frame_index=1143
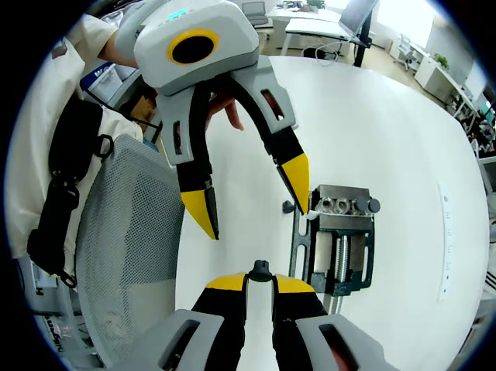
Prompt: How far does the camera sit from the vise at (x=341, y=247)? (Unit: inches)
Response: approximately 7.4 in

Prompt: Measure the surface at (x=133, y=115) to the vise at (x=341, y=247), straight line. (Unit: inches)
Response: approximately 66.0 in

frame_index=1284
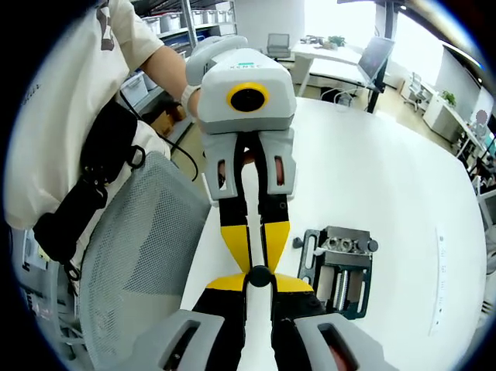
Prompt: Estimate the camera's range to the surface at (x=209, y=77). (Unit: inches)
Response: approximately 3.1 in

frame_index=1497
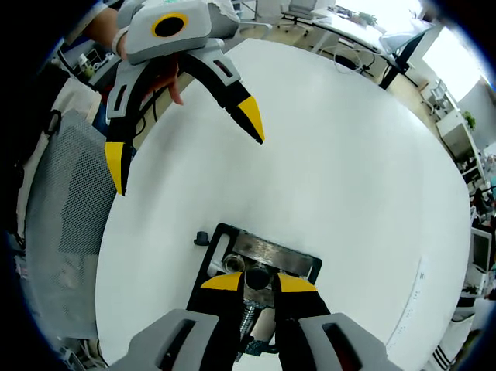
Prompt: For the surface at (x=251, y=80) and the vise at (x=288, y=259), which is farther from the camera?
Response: the surface at (x=251, y=80)

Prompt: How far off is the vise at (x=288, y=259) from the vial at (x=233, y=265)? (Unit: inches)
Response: approximately 1.9 in

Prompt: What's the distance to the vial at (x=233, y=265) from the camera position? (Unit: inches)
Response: approximately 5.0 in

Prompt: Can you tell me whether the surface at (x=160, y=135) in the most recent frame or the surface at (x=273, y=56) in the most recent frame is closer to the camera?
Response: the surface at (x=160, y=135) in the most recent frame

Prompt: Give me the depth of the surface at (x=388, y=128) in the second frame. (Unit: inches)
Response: approximately 16.5 in

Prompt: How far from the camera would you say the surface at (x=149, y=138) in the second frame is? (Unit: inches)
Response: approximately 9.2 in

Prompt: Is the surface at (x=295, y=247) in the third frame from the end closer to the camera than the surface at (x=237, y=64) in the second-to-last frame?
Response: no

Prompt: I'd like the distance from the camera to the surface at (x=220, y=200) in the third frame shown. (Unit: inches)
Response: approximately 8.0 in

